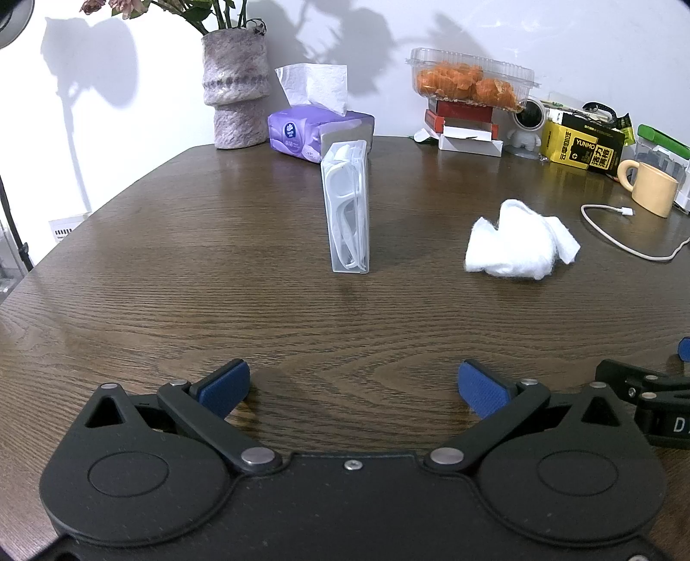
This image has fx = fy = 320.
**Question:** the depth at the point at (x=423, y=405) in centimetres?
**Answer:** 14.2 cm

**Question:** For the point at (x=219, y=61) and the point at (x=267, y=52), whose distance to the camera is larger?
**Answer:** the point at (x=267, y=52)

**Question:** Figure out whether the point at (x=484, y=427) or the point at (x=271, y=166) is nearer the camera.
**Answer:** the point at (x=484, y=427)

**Question:** Estimate depth: the point at (x=242, y=490). Report lengths in centimetres.
**Answer:** 4.9 cm

**Question:** Is the point at (x=355, y=39) in excess of 20 cm from the lens? Reply YES or NO.
**Answer:** YES

**Question:** Calculate the distance from the point at (x=355, y=39) to the point at (x=423, y=405). Report lengths in centimetres.
**Answer:** 64.0 cm

